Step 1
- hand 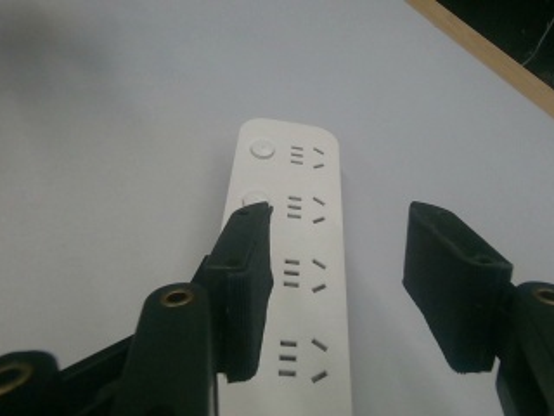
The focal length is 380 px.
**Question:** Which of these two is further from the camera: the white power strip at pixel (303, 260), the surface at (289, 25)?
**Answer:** The surface at (289, 25)

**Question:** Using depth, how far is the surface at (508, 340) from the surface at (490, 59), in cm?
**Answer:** Around 47.5 cm

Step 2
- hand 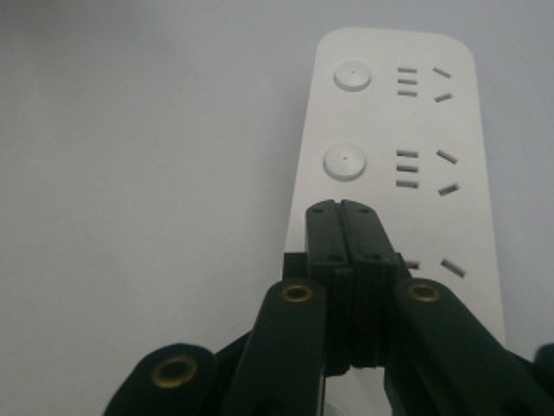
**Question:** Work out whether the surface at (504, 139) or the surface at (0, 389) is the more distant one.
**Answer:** The surface at (504, 139)

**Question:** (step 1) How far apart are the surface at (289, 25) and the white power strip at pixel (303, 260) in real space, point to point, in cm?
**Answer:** Around 31.0 cm

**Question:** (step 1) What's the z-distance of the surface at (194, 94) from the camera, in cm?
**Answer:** Around 31.3 cm

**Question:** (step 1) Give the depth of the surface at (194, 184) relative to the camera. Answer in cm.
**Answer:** Around 25.7 cm

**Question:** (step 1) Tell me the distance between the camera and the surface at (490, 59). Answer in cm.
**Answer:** Around 43.9 cm

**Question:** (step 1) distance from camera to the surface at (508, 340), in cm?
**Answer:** Around 6.8 cm

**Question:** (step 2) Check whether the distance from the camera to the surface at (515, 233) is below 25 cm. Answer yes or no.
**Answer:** Yes

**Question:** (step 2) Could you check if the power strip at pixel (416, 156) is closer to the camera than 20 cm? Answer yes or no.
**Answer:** Yes

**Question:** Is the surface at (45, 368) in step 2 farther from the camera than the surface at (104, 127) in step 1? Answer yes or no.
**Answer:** No

